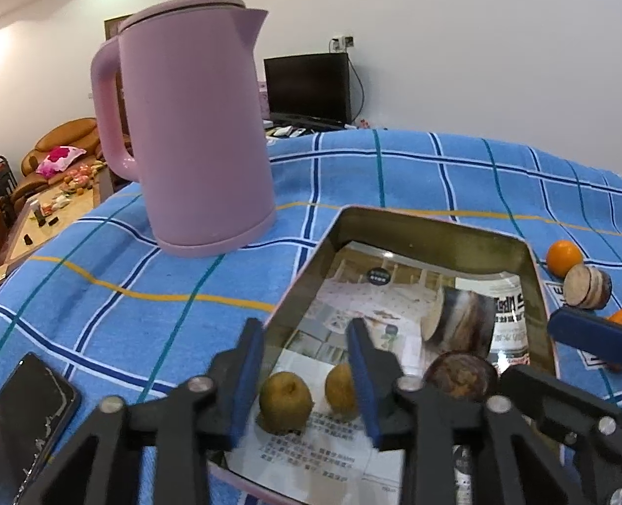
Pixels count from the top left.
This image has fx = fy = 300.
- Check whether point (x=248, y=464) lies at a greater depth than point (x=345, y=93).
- No.
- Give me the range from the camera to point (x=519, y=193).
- Depth: 31.1 cm.
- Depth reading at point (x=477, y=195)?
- About 31.0 cm.
